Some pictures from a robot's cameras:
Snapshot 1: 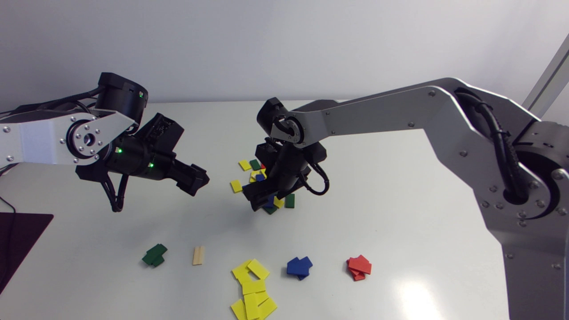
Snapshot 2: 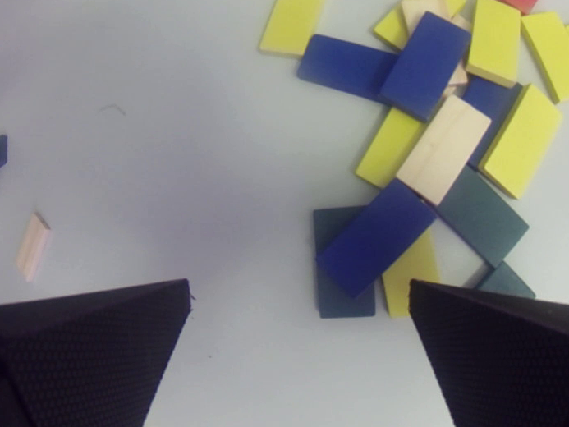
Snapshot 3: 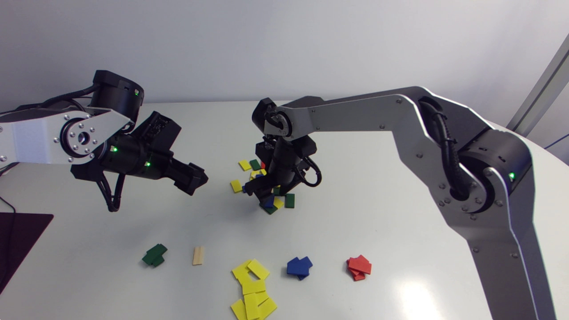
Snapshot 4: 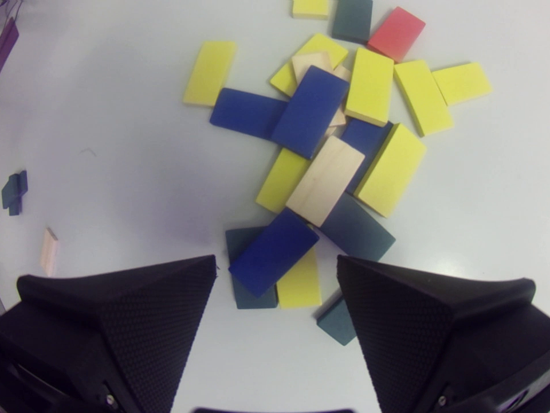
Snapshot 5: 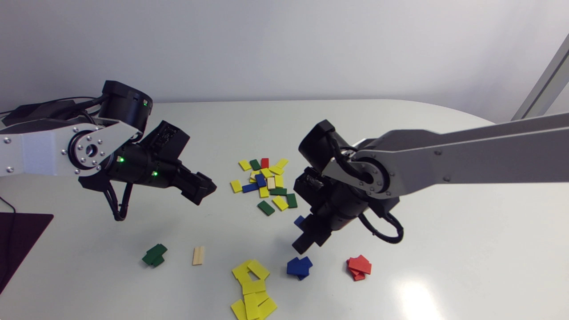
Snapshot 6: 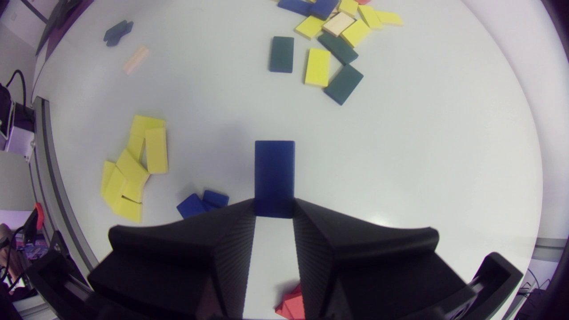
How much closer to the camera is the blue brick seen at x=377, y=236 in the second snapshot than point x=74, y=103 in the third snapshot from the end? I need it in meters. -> 0.025 m
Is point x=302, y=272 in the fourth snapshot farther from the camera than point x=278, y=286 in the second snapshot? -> no
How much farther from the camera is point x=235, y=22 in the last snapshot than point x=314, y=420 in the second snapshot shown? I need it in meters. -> 0.052 m
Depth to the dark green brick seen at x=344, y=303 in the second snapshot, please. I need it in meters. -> 0.138 m
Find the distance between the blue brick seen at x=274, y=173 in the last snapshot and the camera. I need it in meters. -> 0.122 m
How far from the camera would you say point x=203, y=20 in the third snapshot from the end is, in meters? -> 0.136 m
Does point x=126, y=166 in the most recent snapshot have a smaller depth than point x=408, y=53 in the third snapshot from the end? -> no
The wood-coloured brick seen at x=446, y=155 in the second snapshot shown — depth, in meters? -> 0.126 m
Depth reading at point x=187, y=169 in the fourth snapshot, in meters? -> 0.138 m
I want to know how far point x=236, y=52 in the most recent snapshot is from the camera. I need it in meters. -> 0.187 m
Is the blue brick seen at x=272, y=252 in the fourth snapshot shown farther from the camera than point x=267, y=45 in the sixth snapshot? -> no
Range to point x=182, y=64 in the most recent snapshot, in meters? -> 0.186 m
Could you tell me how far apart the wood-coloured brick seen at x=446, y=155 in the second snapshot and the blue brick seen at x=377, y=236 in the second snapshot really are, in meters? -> 0.039 m
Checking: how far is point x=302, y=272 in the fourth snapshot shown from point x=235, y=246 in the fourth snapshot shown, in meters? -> 0.035 m
